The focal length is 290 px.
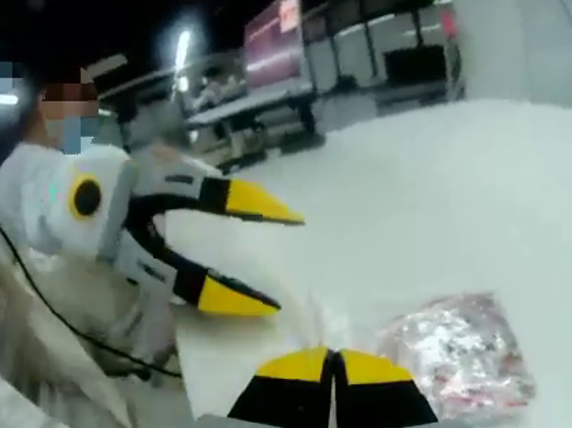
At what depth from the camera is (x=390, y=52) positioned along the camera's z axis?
2.868 meters

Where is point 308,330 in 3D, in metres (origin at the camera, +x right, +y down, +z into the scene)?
(0.013, 0.072, 0.169)

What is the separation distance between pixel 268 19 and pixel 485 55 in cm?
241.2

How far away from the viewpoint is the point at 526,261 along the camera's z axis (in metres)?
0.155

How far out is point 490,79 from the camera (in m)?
1.986

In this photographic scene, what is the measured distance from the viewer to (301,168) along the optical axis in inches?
18.98

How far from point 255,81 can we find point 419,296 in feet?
2.726

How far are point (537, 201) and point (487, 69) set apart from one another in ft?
8.865

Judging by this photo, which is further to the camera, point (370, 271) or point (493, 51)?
point (493, 51)

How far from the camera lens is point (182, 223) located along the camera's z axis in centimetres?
38.7

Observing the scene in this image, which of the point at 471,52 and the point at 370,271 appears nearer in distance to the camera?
the point at 370,271

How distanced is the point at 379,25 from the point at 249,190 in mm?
3582

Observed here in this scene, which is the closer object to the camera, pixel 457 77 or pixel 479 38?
pixel 479 38

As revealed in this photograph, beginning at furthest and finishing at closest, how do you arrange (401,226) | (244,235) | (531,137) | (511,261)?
1. (531,137)
2. (244,235)
3. (401,226)
4. (511,261)

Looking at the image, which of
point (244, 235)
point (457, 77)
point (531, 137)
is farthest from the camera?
point (457, 77)

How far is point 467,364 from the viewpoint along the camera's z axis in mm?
99

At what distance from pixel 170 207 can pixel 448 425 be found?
0.186 m

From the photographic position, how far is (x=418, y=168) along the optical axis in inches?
14.31

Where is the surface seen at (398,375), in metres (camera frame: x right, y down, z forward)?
(0.036, 0.054, 0.081)

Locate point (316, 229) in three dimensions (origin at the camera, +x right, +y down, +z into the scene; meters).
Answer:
(0.030, 0.015, 0.283)

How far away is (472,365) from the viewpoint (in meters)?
0.096

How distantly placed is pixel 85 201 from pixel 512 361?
24.2 centimetres

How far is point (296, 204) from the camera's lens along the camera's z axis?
0.352m
